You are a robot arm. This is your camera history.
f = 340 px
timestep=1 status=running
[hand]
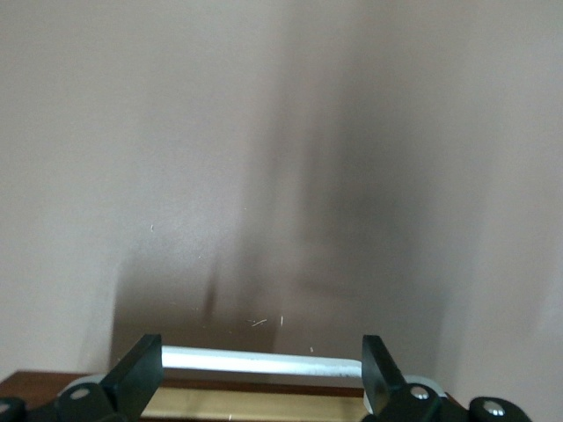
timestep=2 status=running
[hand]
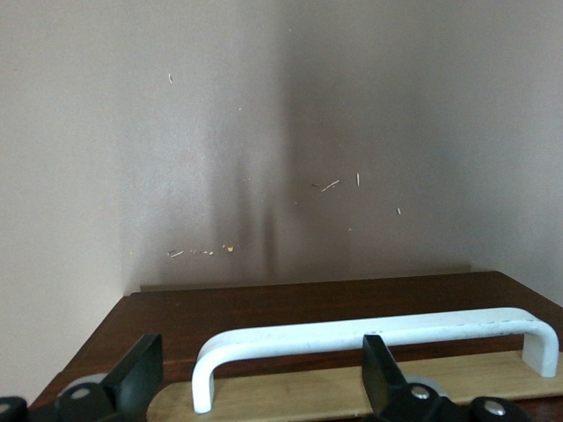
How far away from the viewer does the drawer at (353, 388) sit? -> about 15.8 centimeters
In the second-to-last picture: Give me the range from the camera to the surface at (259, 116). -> about 34.9 centimeters
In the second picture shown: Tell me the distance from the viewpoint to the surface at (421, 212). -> about 29.4 centimeters
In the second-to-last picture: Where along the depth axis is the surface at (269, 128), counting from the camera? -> about 35.1 centimeters
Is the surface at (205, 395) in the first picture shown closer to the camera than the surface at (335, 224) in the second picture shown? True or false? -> true
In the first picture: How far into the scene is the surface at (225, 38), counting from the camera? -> about 34.1 centimeters
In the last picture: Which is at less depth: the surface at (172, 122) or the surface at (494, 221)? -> the surface at (172, 122)
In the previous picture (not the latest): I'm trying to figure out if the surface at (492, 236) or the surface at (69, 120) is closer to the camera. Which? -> the surface at (69, 120)
